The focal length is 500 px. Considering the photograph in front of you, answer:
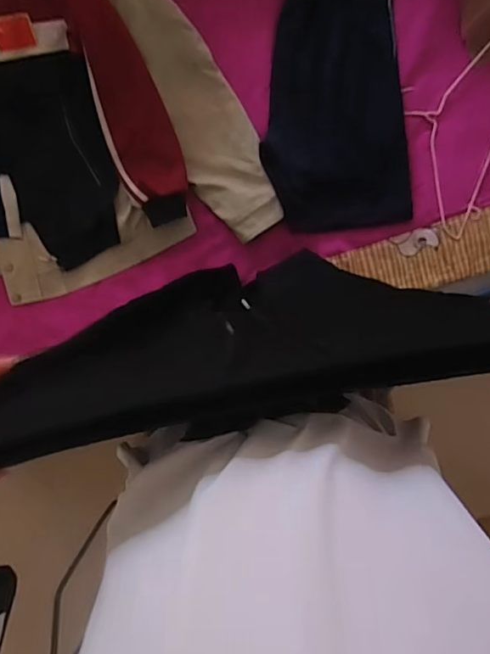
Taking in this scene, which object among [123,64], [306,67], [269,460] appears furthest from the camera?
[306,67]

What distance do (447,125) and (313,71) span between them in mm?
292

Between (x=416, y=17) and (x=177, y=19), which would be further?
(x=416, y=17)

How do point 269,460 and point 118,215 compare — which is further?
point 118,215

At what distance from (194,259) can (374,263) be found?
363mm

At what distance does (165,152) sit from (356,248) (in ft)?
1.360

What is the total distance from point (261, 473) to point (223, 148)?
2.383ft

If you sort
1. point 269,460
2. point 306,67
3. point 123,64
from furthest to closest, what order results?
point 306,67, point 123,64, point 269,460

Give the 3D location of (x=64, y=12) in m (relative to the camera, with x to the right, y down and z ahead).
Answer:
(-0.287, -0.500, 0.782)

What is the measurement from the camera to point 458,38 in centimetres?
96.0

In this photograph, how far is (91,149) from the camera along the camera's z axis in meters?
0.883

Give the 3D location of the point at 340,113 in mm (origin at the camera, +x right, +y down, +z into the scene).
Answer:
(182, -407, 951)

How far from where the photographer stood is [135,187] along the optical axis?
0.902 meters

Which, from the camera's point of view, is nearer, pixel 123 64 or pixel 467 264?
pixel 123 64

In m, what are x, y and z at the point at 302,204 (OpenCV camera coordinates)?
(0.112, -0.239, 0.977)

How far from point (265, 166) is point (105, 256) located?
0.353 m

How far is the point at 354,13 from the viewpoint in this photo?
886mm

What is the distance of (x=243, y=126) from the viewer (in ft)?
3.027

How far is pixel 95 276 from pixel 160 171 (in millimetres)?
238

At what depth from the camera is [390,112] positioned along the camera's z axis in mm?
964

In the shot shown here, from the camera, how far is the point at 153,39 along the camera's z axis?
856 millimetres

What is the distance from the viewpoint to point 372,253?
1.012 metres

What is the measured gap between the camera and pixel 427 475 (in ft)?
1.260
